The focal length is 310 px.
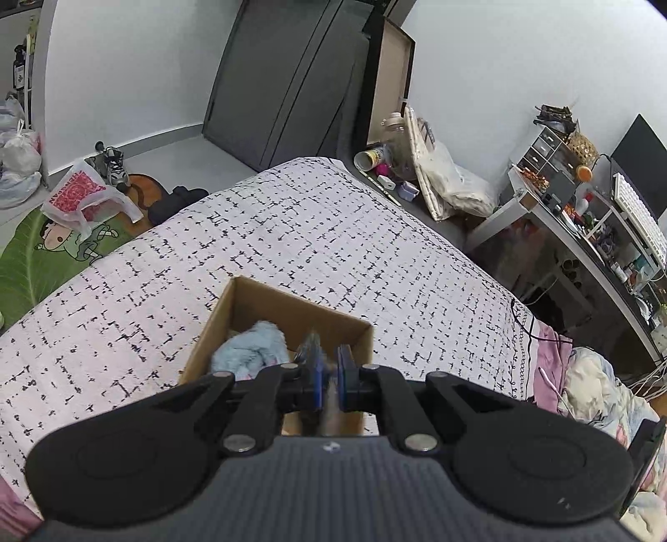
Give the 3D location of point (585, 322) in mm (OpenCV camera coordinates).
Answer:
(934, 161, 844)

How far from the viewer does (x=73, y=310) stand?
0.861ft

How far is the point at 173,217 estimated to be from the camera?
421 millimetres

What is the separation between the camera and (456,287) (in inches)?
23.15

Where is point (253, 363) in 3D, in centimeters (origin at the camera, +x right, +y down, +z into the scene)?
(-7.1, 7.7, 27.0)

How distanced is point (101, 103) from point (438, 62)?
1272 mm

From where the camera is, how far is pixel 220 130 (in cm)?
141.3

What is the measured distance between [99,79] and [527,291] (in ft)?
5.78

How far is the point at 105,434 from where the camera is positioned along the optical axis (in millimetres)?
51

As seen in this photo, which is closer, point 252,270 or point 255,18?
point 252,270

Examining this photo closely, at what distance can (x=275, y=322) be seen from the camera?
1.068 feet

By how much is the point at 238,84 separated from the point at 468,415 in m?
1.60

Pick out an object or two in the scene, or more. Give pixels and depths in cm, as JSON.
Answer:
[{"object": "cluttered desk", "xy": [583, 217], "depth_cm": 77.2}, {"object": "fluffy grey-blue plush", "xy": [252, 348], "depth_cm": 27.6}, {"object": "open cardboard box", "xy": [250, 298], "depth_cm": 30.9}, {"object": "black-and-white patterned bedspread", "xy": [292, 234], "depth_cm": 49.5}]

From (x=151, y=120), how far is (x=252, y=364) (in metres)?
1.38

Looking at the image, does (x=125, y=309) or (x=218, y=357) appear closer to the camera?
(x=218, y=357)

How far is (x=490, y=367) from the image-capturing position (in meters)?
0.47

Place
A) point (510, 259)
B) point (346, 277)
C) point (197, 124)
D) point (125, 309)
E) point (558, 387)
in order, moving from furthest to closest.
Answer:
point (197, 124) → point (510, 259) → point (558, 387) → point (346, 277) → point (125, 309)

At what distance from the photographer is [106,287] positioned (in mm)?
302
